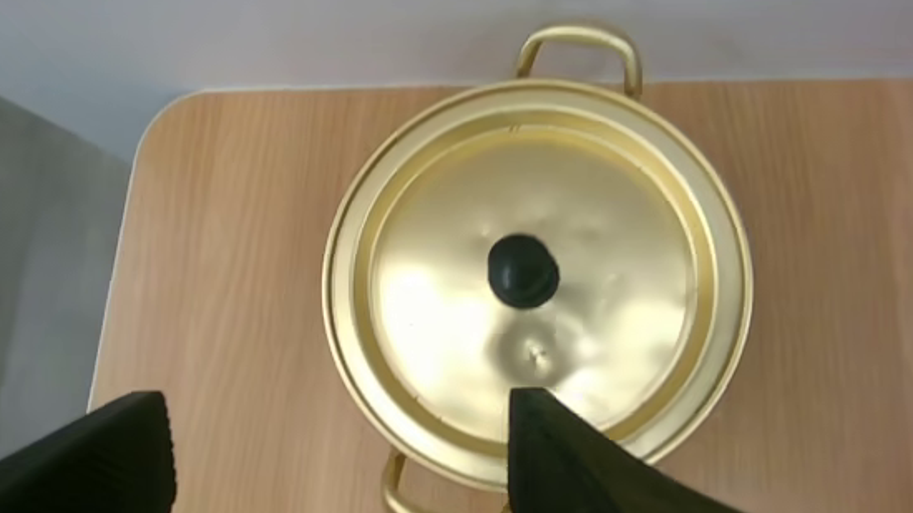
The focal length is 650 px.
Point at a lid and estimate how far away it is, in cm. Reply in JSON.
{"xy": [532, 291], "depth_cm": 23.9}
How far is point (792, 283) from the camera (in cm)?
30.4
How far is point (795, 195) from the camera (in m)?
0.31
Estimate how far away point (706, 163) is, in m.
0.25
